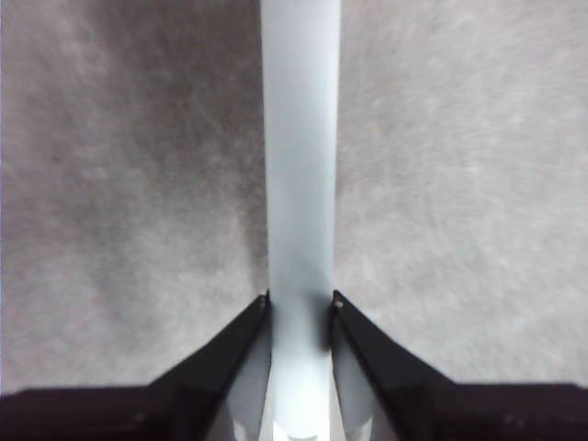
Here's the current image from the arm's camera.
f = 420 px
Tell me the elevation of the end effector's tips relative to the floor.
6.9 cm
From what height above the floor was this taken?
20.0 cm
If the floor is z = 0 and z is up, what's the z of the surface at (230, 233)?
0.0 cm
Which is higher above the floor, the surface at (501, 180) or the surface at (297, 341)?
the surface at (297, 341)
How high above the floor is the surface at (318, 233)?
9.2 cm
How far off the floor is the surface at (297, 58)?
10.0 cm
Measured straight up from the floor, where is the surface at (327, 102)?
10.0 cm
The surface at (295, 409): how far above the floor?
7.9 cm
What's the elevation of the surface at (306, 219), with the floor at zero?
9.2 cm
